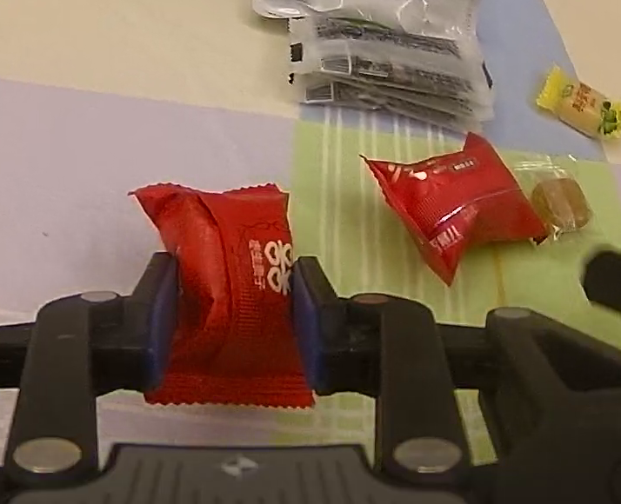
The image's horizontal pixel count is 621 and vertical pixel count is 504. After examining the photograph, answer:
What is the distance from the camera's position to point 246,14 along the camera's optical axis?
281 millimetres

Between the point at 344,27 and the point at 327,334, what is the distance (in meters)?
0.188

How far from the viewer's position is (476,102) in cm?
25.8

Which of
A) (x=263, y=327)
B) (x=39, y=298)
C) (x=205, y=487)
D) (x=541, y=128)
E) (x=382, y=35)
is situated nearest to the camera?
(x=205, y=487)

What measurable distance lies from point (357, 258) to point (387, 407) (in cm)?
14.7

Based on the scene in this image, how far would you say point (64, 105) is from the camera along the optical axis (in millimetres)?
230

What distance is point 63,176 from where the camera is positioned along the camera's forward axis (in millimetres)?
213

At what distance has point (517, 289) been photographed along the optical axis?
0.230 meters

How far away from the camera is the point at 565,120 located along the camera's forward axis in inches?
11.25

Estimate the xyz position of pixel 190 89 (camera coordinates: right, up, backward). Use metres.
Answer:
(-0.048, 0.064, -0.249)

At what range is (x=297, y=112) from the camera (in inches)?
10.03

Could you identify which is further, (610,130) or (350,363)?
(610,130)

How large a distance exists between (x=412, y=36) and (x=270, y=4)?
65mm

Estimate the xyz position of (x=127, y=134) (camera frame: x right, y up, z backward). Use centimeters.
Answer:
(-6.7, 4.2, -23.0)

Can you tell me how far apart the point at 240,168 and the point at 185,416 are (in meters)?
0.095

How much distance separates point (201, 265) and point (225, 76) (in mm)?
134

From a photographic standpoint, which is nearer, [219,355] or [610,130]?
[219,355]

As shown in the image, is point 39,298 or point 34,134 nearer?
point 39,298

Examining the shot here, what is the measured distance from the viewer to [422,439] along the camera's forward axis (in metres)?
0.071

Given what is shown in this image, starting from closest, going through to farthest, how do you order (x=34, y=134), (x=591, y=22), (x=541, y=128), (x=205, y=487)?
(x=205, y=487), (x=34, y=134), (x=541, y=128), (x=591, y=22)

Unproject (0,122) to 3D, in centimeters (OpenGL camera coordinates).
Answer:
(-11.5, 4.5, -21.9)

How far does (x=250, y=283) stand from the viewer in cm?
14.7

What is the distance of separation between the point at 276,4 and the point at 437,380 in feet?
0.754
